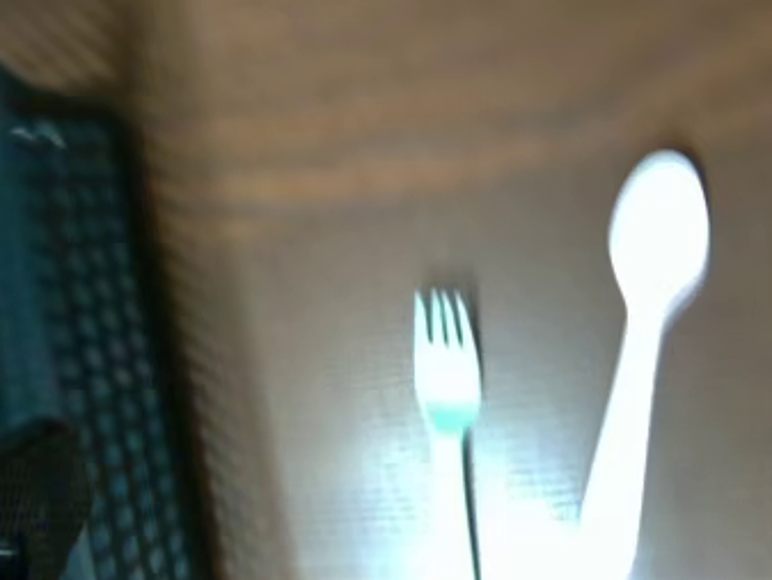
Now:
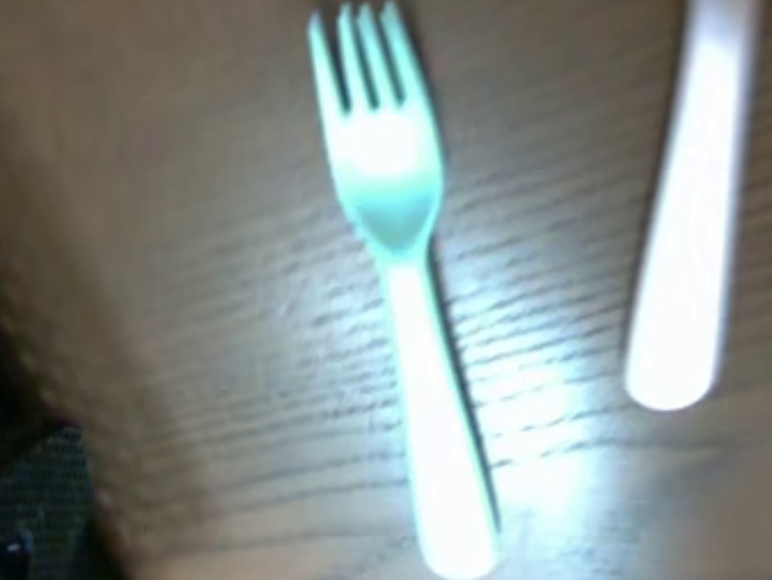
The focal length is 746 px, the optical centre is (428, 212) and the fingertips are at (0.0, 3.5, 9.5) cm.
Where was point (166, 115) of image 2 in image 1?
[329, 325]
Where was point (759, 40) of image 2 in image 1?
[666, 351]
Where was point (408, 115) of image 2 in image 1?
[463, 353]
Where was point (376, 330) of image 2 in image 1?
[423, 477]
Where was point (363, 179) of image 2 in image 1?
[431, 388]
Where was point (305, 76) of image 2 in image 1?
[410, 320]
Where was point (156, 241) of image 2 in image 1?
[305, 399]
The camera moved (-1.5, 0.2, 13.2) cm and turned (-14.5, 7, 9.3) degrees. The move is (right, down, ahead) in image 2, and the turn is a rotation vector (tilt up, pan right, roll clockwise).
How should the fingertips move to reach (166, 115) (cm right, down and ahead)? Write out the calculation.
In image 1: (329, 325)
Lens distortion: small
With the camera's turn undone = (329, 325) rotated by (14.5, -7, -9.3) degrees = (240, 158)
Shift in x = 240 - 166 = 74 px
Pixels from centre = 240 - 428 = -188 px
Depth = (focal length * move right - pixels from centre * move ahead) / shift = (746 * (-1.5) - (-188) * 13.2) / 74 = (-1119 - (-2481.6)) / 74 = 1362.6 / 74 = 18.4 cm
Right of the camera = (x - centre x) * depth / focal length = (166 - 428) * 18.4 / 746 = -6.5 cm
Down from the camera = (y - centre y) * depth / focal length = (115 - 212) * 18.4 / 746 = -2.4 cm
From the fingertips = (right, down, depth) - fingertips = (-6.5, -2.4, 18.4) - (0.0, 3.5, 9.5) = (-6.5, -5.9, 8.9) cm
Would the fingertips close on that exact spot? no
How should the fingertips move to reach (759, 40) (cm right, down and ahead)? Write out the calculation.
In image 1: (666, 351)
Lens distortion: small
With the camera's turn undone = (666, 351) rotated by (14.5, -7, -9.3) degrees = (571, 128)
Shift in x = 571 - 759 = -188 px
Pixels from centre = 571 - 428 = 143 px
Depth = (focal length * move right - pixels from centre * move ahead) / shift = (746 * (-1.5) - 143 * 13.2) / (-188) = (-1119 - 1887.6) / (-188) = -3006.6 / (-188) = 16.0 cm
Right of the camera = (x - centre x) * depth / focal length = (759 - 428) * 16.0 / 746 = 7.1 cm
Down from the camera = (y - centre y) * depth / focal length = (40 - 212) * 16.0 / 746 = -3.7 cm
From the fingertips = (right, down, depth) - fingertips = (7.1, -3.7, 16.0) - (0.0, 3.5, 9.5) = (7.1, -7.2, 6.5) cm
Would the fingertips close on that exact spot? no
